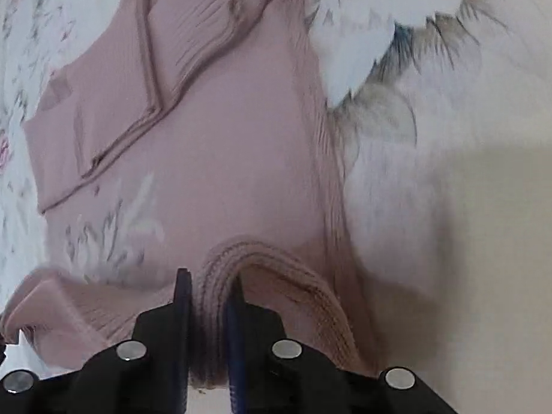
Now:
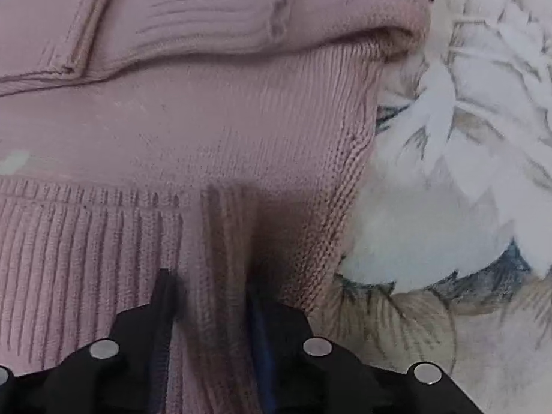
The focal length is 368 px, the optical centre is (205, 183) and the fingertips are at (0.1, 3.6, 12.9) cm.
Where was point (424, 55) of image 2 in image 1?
out of view
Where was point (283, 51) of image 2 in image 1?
[248, 25]
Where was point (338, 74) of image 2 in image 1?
[276, 17]
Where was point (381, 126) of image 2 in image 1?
[310, 25]
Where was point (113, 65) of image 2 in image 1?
[174, 91]
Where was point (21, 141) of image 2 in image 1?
[145, 170]
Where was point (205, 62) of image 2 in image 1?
[217, 58]
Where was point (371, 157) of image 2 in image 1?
[310, 43]
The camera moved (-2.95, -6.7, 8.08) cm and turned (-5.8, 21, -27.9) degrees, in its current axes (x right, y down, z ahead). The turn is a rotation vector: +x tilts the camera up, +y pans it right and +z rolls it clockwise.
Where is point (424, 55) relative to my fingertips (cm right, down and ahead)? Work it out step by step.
In image 1: out of view, so can't triangulate
Depth by eye ≈ 11.0 cm
Right of the camera ≈ 7.9 cm
Down from the camera ≈ -4.6 cm
Offset = (right, down, depth) - fingertips = (7.9, -4.6, 11.0) - (0.1, 3.6, 12.9) = (7.8, -8.2, -1.9) cm
Between the fingers? no
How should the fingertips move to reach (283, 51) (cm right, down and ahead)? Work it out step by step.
In image 1: (248, 25)
Lens distortion: too large to triangulate
Depth by eye ≈ 13.3 cm
Right of the camera ≈ 3.0 cm
Down from the camera ≈ -5.1 cm
Offset = (right, down, depth) - fingertips = (3.0, -5.1, 13.3) - (0.1, 3.6, 12.9) = (2.9, -8.7, 0.4) cm
Between the fingers? no
